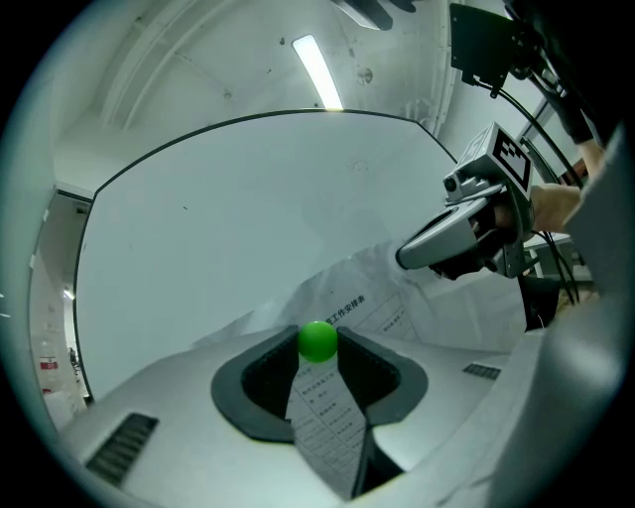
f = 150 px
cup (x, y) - can't see any cup
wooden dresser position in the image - not in this picture
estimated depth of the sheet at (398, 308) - 18 centimetres
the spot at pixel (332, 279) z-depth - 19 centimetres
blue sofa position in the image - not in view
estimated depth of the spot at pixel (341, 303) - 18 centimetres
